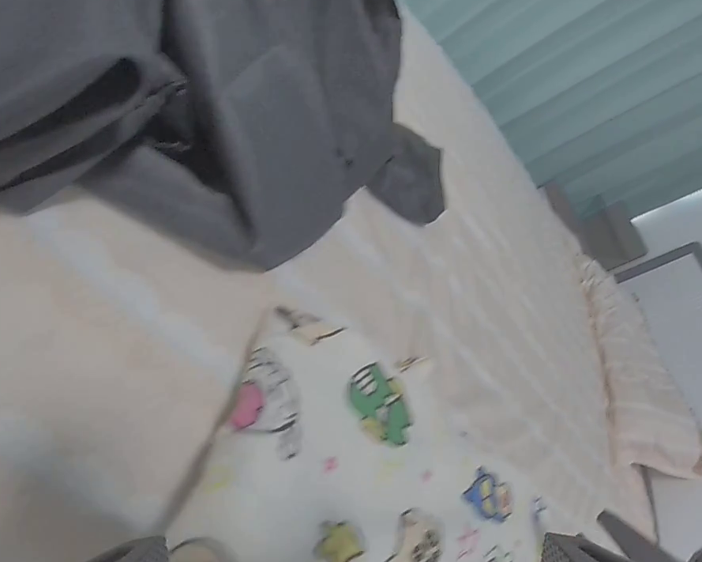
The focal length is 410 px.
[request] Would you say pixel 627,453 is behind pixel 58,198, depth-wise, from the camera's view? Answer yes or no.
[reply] Yes.
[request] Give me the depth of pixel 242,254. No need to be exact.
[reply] 20 cm.
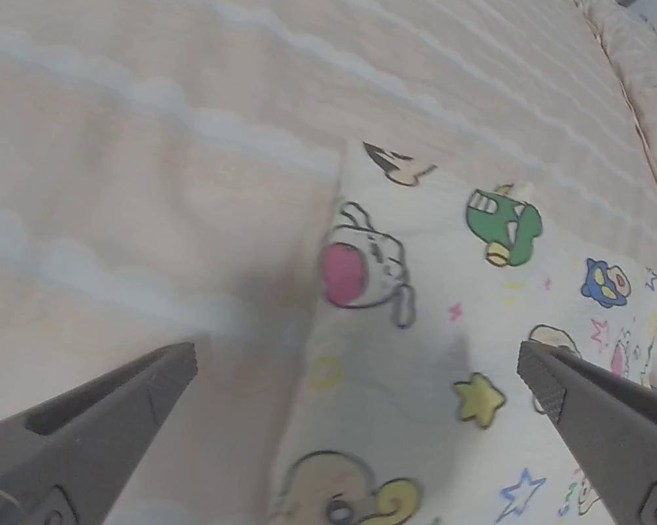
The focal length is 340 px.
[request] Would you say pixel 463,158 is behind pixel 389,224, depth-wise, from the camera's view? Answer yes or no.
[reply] Yes.
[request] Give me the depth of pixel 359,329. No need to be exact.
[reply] 11 cm.
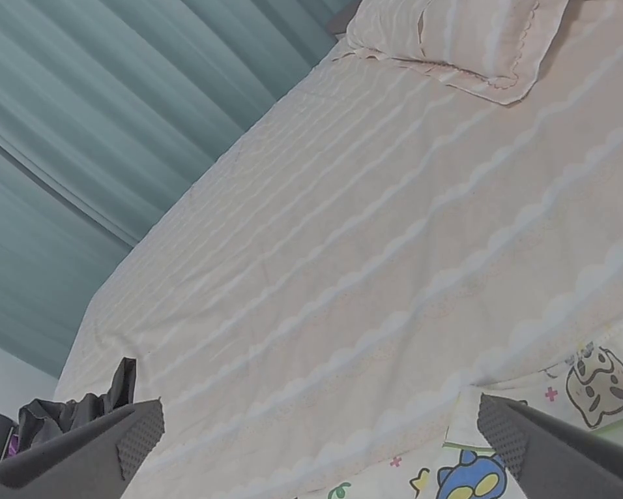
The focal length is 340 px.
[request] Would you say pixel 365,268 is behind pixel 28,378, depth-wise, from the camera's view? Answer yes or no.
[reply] No.
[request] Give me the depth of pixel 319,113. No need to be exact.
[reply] 71 cm.
